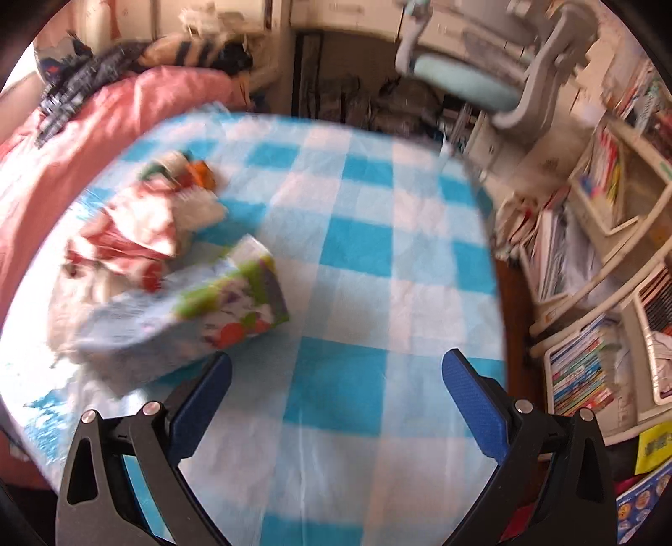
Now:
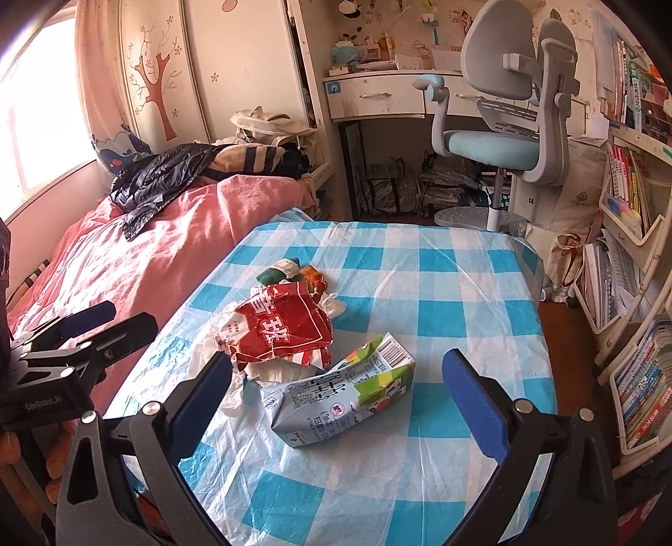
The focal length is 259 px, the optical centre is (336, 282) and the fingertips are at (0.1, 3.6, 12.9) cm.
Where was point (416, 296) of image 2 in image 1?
[329, 208]
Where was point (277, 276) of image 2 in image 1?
[156, 170]
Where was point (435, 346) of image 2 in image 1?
[345, 284]
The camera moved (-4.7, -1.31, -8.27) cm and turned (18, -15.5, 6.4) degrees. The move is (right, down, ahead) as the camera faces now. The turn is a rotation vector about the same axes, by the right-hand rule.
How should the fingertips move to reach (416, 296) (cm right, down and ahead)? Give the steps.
In image 1: (329, 208)
Lens distortion: too large to triangulate
Depth by eye ≈ 31.0 cm
Right of the camera ≈ 10.0 cm
Down from the camera ≈ 1.8 cm
From the fingertips = (right, down, depth) − fingertips = (10.0, 1.8, 31.0) − (0.1, 3.6, 12.9) = (9.9, -1.8, 18.1) cm
Between the fingers? no
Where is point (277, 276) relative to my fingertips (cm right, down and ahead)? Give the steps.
In image 1: (156, 170)
Lens distortion: too large to triangulate
Depth by eye ≈ 34.7 cm
Right of the camera = (x − centre x) × depth / focal length = (277 − 336) × 34.7 / 259 = -7.9 cm
Down from the camera = (y − centre y) × depth / focal length = (276 − 282) × 34.7 / 259 = -0.8 cm
From the fingertips = (right, down, depth) − fingertips = (-7.9, -0.8, 34.7) − (0.1, 3.6, 12.9) = (-8.0, -4.4, 21.8) cm
Between the fingers? no
